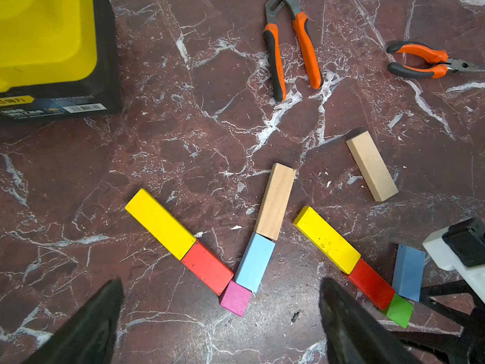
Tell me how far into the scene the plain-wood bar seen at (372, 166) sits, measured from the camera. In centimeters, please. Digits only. 32.9
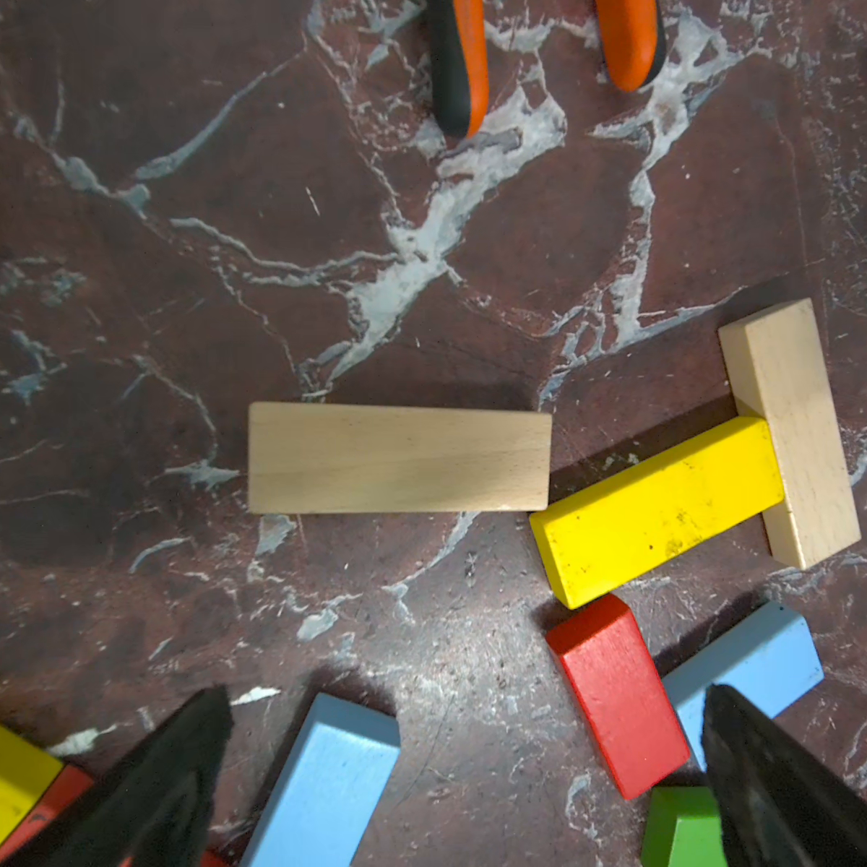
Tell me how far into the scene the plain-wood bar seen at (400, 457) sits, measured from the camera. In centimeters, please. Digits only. 14.4
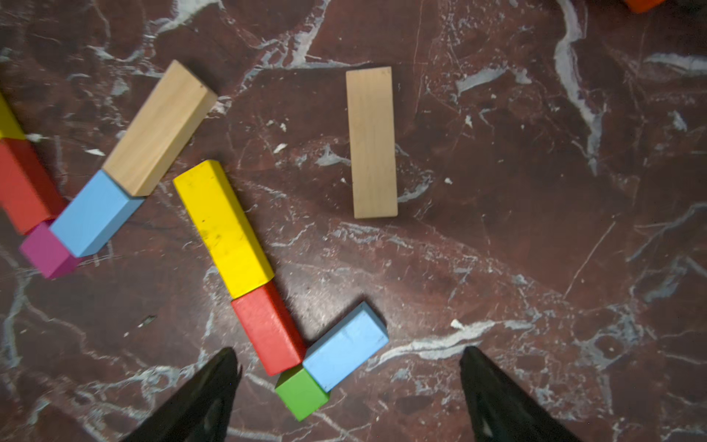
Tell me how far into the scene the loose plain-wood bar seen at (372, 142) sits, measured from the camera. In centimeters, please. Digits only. 16.5
